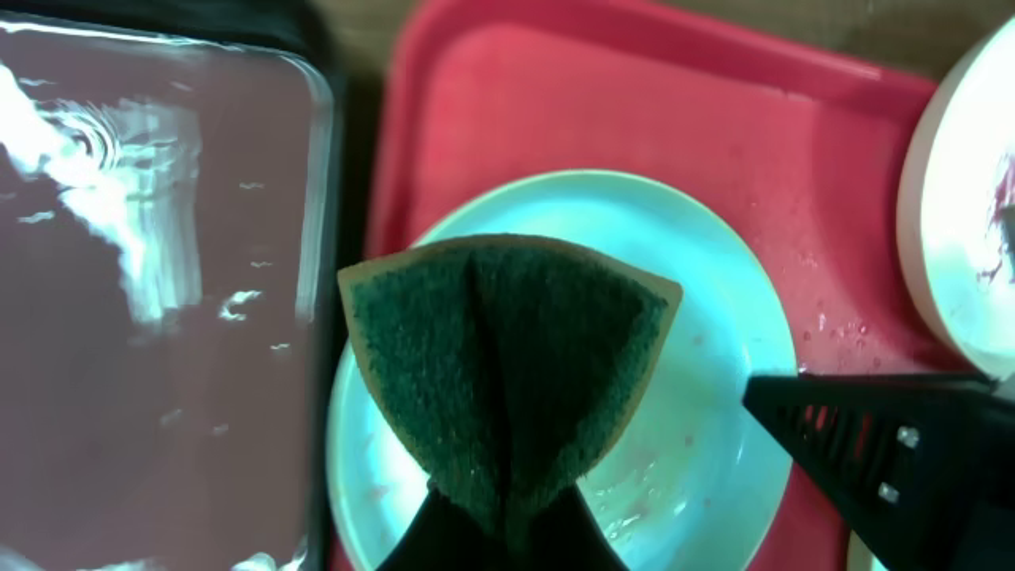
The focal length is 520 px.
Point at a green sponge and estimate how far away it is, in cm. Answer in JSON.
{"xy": [509, 325], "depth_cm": 7.7}
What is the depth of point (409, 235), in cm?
19.3
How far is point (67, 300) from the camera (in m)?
0.169
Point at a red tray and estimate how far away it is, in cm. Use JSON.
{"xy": [544, 86], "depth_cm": 20.5}
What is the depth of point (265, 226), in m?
0.182
